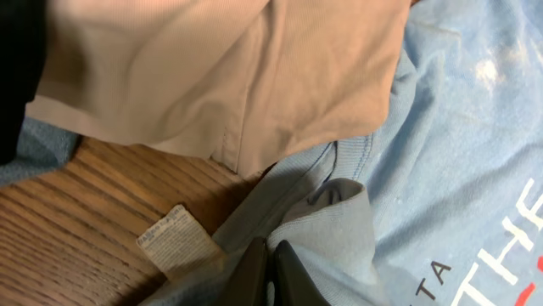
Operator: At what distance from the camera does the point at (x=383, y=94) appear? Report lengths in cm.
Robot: approximately 12.7 centimeters
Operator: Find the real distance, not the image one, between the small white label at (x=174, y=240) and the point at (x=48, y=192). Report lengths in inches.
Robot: approximately 2.3 inches
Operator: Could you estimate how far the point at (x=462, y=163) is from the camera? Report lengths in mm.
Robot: approximately 167 millimeters
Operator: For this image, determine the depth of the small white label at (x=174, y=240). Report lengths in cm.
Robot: approximately 13.2 centimeters
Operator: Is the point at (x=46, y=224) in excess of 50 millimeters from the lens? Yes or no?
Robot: yes
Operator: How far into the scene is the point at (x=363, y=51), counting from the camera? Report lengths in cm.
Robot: approximately 12.4 centimeters
